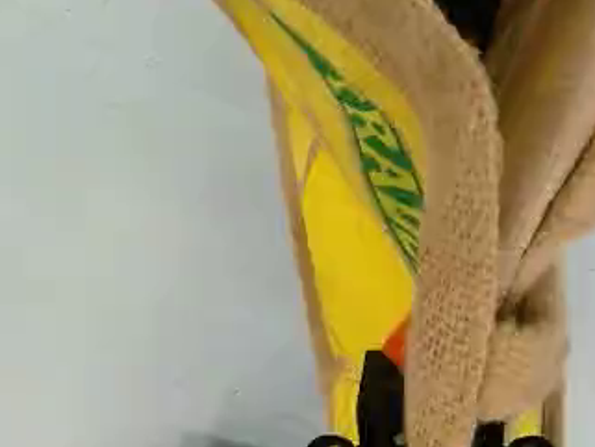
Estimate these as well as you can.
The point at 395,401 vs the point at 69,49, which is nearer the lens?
The point at 395,401.
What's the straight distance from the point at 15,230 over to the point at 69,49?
0.230 metres.
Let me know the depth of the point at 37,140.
0.612 metres.
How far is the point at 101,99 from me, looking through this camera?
0.581 metres.
